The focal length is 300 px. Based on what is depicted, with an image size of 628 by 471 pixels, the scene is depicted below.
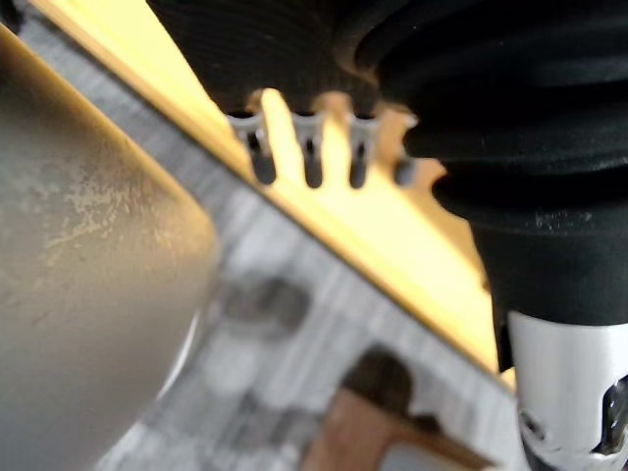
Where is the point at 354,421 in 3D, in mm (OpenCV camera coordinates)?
(60, 336, 567)

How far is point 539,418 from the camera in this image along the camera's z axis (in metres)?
0.07

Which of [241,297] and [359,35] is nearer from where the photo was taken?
[359,35]

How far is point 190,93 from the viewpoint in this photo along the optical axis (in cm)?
37.0

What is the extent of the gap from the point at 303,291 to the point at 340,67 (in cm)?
59.0

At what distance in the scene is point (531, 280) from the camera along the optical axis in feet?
0.19

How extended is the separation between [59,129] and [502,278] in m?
0.15

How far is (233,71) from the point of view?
0.07 m

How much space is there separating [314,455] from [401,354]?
30.5 centimetres

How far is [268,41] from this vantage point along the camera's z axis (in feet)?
0.20

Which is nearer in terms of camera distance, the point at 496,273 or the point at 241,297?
the point at 496,273

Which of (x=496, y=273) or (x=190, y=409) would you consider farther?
(x=190, y=409)

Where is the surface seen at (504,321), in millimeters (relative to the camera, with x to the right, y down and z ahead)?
(42, 18, 70)

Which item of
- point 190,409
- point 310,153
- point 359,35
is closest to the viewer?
point 359,35

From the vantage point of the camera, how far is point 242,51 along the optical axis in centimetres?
6.6

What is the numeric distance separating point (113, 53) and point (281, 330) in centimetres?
49.9

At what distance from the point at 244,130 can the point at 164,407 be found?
541mm

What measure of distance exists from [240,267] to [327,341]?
0.827ft

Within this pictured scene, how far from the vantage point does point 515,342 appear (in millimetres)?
67

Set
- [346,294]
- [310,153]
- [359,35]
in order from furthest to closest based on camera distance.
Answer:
[346,294]
[310,153]
[359,35]

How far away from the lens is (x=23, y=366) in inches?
3.89

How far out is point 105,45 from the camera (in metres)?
0.34

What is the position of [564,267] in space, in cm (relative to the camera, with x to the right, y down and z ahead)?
(4.2, 0.4, 5.2)
